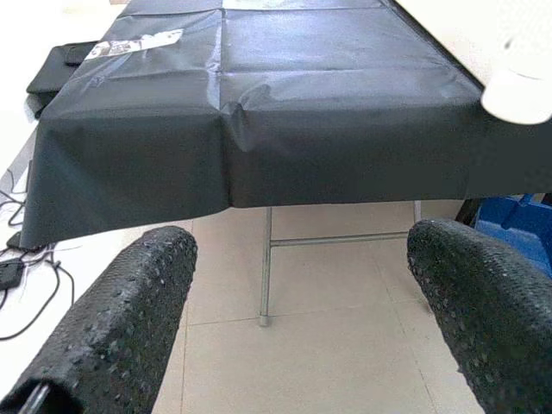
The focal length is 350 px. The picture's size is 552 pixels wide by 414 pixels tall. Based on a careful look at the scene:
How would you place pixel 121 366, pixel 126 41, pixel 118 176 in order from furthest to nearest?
pixel 126 41, pixel 118 176, pixel 121 366

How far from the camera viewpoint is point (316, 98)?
0.32 m

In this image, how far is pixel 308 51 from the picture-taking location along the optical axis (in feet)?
1.31

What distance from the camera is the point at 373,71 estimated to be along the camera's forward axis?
35.9 cm

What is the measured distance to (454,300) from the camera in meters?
0.08

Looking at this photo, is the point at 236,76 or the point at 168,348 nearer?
the point at 168,348

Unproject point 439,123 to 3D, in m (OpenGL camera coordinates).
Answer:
(0.144, 0.075, -0.318)

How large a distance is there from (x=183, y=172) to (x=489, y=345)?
0.926 ft

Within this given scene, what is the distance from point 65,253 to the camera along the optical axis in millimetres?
1019

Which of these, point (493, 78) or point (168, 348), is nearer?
point (168, 348)

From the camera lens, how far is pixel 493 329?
67mm

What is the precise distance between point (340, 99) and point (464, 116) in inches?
4.44

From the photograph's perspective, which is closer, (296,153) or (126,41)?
(296,153)

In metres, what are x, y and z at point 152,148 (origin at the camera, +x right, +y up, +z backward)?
(-0.110, 0.050, -0.302)

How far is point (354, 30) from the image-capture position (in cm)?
44.3

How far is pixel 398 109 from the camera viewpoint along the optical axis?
31.4 cm

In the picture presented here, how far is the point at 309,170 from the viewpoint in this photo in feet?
1.06

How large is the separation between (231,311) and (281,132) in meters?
0.68

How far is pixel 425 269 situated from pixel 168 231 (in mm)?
67

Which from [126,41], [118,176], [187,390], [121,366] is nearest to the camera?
[121,366]

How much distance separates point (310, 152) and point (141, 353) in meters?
0.27

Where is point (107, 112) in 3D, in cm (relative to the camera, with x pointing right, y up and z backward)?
(-14.6, 7.9, -29.6)

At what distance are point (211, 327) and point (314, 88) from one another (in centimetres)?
69.9
